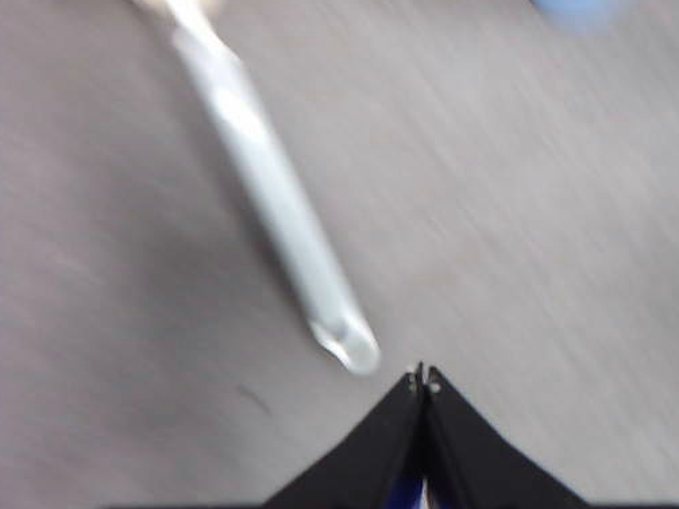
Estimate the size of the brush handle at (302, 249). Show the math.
Physical size ≈ 18.3 cm
Edges: (198, 32), (362, 373)
Size in pixels = √((362 − 198)² + (373 − 32)²) = 378 px
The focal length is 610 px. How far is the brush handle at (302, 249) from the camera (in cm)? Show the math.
Distance = focal length × physical size / size in pixels = 610 × 18.3 / 378 = 29.5 cm
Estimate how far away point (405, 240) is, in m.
0.302
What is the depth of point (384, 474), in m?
0.087
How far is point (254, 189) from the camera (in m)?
0.290
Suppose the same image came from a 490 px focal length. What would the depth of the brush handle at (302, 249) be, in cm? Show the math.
Distance = focal length × physical size / size in pixels = 490 × 18.3 / 378 = 23.7 cm
